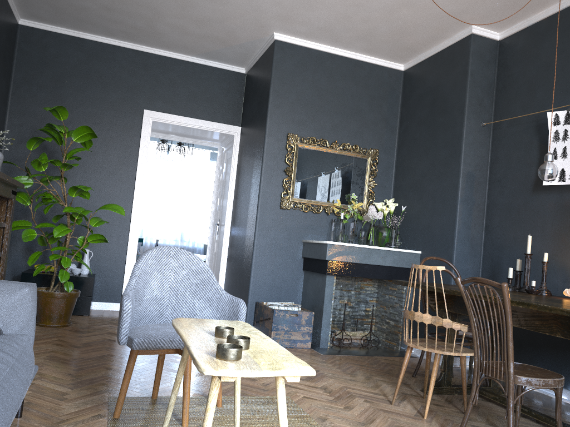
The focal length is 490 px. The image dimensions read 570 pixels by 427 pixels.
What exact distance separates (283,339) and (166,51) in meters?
3.58

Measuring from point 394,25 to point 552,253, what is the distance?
2411 millimetres

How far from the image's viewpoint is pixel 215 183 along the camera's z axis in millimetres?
6819

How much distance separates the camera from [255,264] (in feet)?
15.9

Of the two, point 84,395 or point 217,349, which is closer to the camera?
point 217,349

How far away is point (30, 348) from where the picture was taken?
195 cm

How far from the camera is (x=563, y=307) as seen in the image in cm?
221

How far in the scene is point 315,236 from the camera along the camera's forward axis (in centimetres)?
506

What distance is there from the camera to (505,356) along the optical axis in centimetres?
221

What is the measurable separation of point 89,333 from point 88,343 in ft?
1.20

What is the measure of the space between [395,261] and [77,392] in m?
3.03

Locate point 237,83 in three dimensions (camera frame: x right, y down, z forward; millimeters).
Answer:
(-571, -1682, 5996)

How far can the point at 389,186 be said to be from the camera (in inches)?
211

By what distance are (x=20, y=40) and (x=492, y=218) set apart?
507cm

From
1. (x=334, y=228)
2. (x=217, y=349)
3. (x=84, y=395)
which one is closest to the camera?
(x=217, y=349)

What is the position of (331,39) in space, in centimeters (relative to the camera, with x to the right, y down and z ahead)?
(47, -183, 495)

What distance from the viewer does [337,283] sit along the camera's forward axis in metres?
5.08

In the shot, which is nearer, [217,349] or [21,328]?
[217,349]

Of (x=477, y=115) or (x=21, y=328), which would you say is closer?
(x=21, y=328)

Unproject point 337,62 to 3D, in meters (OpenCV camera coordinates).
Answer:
(0.55, -1.67, 5.18)

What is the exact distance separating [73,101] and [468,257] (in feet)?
14.3

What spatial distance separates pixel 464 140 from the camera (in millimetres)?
4361

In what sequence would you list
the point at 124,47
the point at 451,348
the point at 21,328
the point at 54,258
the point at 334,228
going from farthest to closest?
the point at 124,47 > the point at 334,228 > the point at 54,258 > the point at 451,348 > the point at 21,328
